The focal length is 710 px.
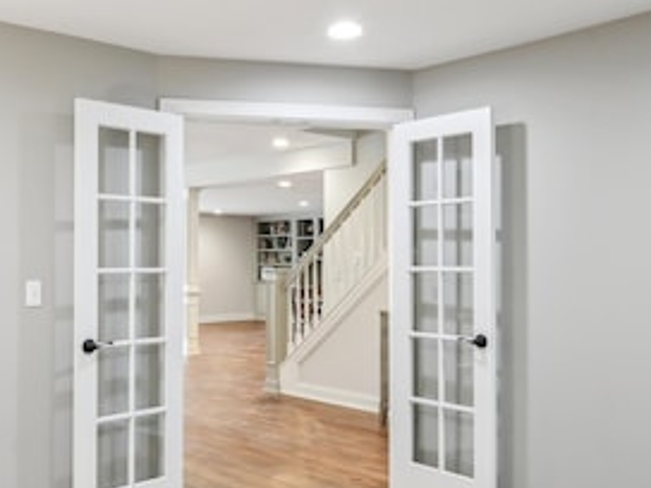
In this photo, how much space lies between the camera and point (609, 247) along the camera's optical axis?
3428mm

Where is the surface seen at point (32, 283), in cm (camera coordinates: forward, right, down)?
(313, -136, 18)

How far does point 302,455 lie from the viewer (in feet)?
16.2

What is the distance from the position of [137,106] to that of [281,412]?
3587 mm

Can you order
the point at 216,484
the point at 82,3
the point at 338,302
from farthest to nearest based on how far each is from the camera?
the point at 338,302 → the point at 216,484 → the point at 82,3

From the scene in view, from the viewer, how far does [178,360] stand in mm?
3583

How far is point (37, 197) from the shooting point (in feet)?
10.4

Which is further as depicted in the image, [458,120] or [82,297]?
[458,120]

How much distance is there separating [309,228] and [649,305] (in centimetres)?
1210

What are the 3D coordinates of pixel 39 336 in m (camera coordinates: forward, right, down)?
(3.15, -1.33, 0.43)

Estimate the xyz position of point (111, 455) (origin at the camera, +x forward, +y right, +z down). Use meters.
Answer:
(3.36, -1.06, 1.05)

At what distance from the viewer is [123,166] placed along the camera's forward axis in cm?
349

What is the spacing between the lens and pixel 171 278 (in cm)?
359

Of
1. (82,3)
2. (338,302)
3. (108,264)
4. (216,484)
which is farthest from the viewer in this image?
(338,302)

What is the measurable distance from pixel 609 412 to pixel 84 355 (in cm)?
243

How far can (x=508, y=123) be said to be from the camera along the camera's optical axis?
3.80 metres

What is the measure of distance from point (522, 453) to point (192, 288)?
20.9ft

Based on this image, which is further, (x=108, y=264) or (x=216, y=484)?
(x=216, y=484)

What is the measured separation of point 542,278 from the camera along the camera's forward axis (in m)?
3.62

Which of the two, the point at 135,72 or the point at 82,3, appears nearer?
the point at 82,3

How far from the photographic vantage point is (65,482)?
3.21 meters

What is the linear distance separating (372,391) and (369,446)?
1271 mm

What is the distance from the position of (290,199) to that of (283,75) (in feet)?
28.3
